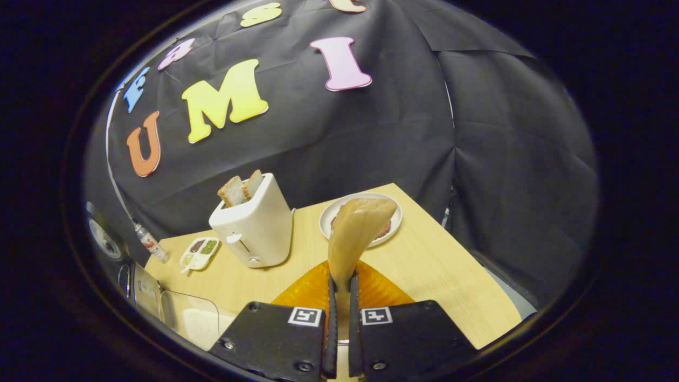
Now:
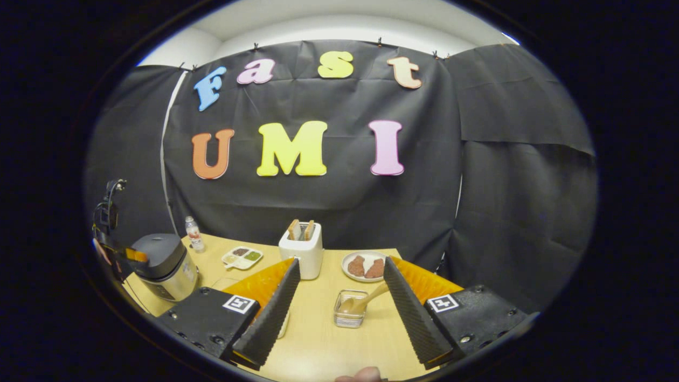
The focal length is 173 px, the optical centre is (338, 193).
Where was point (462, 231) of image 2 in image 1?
[467, 149]
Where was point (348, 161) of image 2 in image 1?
[293, 87]
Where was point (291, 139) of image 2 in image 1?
[217, 89]
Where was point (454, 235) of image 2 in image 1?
[459, 155]
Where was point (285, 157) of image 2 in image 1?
[215, 110]
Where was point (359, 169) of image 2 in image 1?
[311, 90]
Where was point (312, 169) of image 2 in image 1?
[249, 110]
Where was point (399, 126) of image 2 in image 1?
[349, 40]
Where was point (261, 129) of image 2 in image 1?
[184, 95]
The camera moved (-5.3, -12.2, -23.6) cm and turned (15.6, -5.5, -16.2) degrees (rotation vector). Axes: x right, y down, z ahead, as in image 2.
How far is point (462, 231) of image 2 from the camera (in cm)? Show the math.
Match in image 1: (467, 149)
Lens distortion: too large to triangulate
Depth by eye ≈ 78.3 cm
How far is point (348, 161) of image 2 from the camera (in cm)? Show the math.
Match in image 1: (293, 87)
Lens distortion: too large to triangulate
Depth by eye ≈ 83.2 cm
